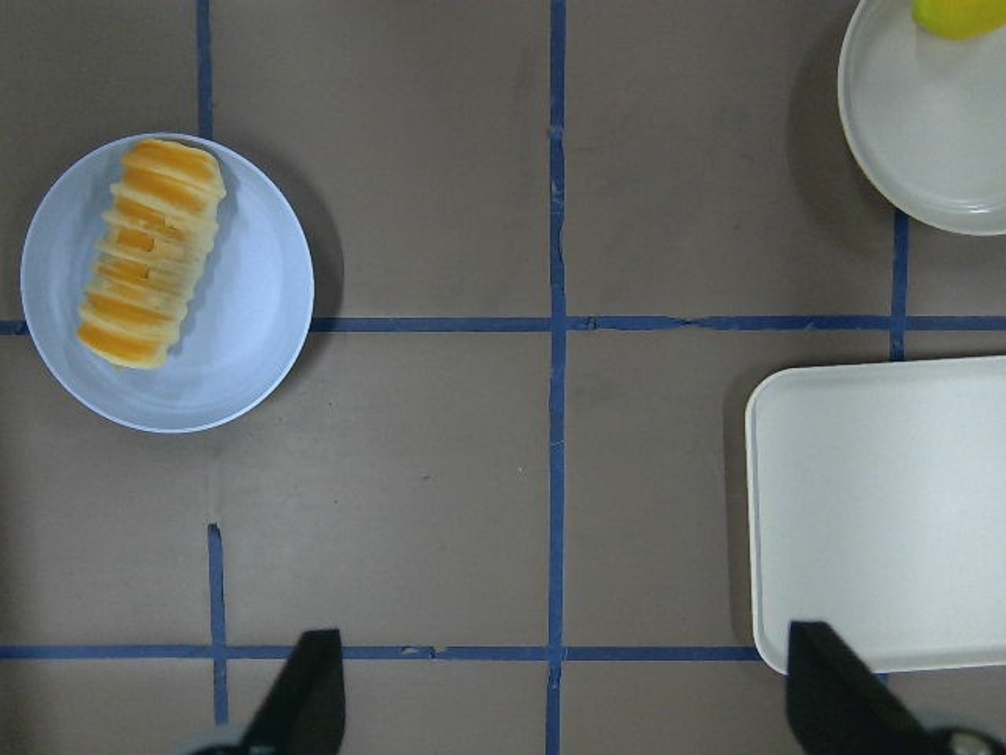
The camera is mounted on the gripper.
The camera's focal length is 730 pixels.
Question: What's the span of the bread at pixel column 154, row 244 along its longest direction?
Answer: 0.149 metres

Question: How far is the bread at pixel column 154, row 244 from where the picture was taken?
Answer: 0.469 metres

